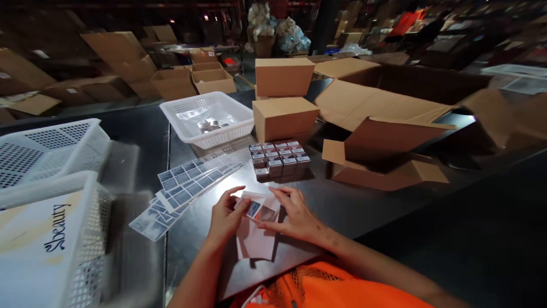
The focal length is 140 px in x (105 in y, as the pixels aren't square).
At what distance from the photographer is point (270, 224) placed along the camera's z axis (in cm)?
28.1

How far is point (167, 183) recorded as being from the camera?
423mm

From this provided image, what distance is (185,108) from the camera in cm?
66.6

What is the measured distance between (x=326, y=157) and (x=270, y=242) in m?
0.304

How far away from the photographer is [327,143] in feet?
1.456

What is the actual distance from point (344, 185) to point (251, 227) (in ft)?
1.088

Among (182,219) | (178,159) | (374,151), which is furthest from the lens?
(178,159)

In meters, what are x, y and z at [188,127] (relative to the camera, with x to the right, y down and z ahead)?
(-0.394, -0.163, 0.590)

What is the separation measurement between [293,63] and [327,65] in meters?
0.482

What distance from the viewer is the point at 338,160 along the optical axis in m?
0.395

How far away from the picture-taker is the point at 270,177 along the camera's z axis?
446 millimetres

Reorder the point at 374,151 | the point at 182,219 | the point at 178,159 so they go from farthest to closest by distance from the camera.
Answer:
1. the point at 178,159
2. the point at 374,151
3. the point at 182,219

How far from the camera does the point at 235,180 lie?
145.5 centimetres

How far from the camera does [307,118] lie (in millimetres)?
414

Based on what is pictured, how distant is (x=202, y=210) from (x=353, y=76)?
1.016m

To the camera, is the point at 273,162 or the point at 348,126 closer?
the point at 273,162

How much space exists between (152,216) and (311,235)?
0.415 metres

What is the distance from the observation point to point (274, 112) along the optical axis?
379 millimetres

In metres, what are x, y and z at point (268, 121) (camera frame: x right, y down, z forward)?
(-0.015, -0.120, 0.376)

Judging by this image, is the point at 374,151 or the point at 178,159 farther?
the point at 178,159

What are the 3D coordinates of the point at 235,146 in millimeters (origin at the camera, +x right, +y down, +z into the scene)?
(-164, -40, 568)

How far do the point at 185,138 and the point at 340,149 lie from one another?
49.8cm
